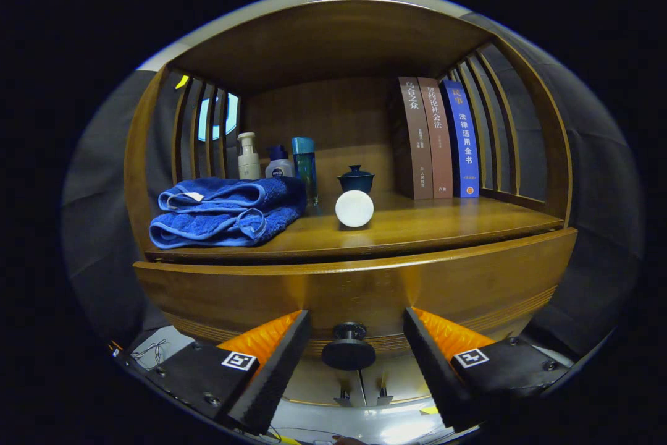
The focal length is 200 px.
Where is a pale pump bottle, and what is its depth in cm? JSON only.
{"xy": [248, 158], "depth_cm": 32.6}
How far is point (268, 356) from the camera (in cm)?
7.4
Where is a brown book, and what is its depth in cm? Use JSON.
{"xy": [429, 85], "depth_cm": 24.9}
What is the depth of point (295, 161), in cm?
32.6
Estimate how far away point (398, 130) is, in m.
0.352
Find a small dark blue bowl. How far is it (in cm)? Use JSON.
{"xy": [355, 180], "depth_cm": 35.3}
